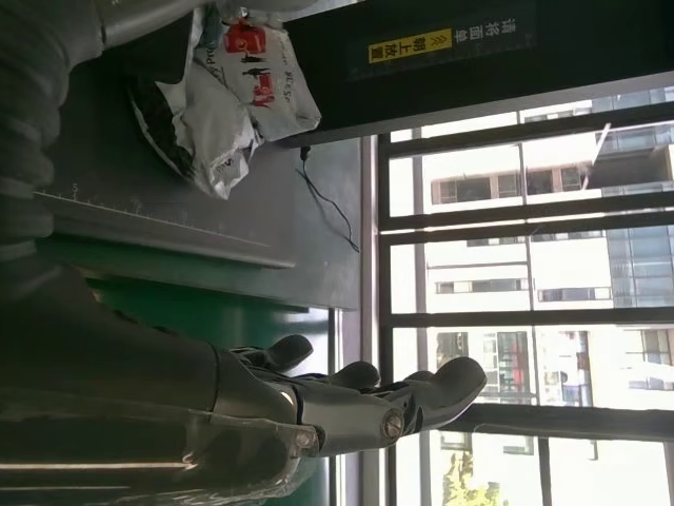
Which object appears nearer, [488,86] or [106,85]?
[106,85]

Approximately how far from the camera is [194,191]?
1.303 ft

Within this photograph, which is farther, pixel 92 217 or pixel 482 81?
pixel 482 81

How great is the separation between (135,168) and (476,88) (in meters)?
0.347

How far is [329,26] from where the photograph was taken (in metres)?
0.552

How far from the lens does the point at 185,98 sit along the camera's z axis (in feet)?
1.122

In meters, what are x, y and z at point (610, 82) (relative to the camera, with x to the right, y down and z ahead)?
(0.269, -0.168, 0.430)

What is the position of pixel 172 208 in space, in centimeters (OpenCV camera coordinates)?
(-13.2, -3.6, 37.2)

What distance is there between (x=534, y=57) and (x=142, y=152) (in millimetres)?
394

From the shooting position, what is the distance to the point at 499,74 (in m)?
0.475

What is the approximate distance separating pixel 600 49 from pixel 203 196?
16.32 inches

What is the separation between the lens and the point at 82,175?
30.3 centimetres

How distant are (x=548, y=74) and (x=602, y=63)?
5.1cm

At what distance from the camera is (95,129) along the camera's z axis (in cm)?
31.3

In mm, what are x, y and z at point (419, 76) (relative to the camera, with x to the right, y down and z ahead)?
(93, -197, 503)

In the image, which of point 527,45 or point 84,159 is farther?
point 527,45

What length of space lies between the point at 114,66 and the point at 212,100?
0.068 m

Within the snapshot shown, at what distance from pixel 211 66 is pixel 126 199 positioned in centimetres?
12.5

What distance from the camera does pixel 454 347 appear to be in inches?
102.39

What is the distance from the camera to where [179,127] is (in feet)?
1.109

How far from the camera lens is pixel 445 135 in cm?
300.1
